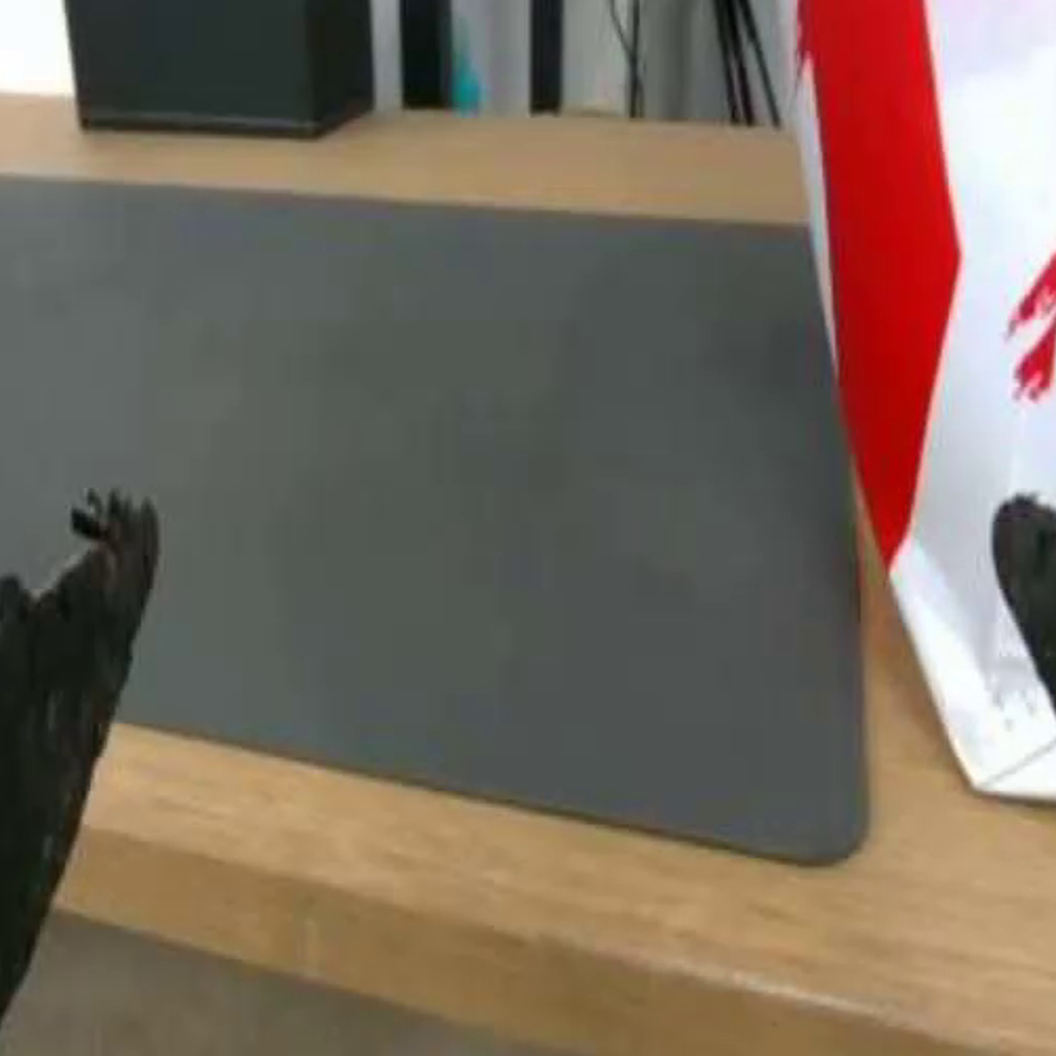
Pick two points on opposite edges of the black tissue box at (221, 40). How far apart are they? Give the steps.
Physical span ~ 23.0 cm
Edges: (71, 43), (372, 39)
Span in pixels = sqrt((372 - 71)**2 + (43 - 39)**2) = 301 px
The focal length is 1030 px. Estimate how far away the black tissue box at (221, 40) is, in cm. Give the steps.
Depth = focal length * physical span / span in pixels = 1030 * 23.0 / 301 = 78.7 cm
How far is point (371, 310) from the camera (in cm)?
48.5
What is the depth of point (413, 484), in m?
0.362
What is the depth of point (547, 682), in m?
0.278
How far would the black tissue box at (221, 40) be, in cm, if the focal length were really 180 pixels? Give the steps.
Depth = focal length * physical span / span in pixels = 180 * 23.0 / 301 = 13.8 cm
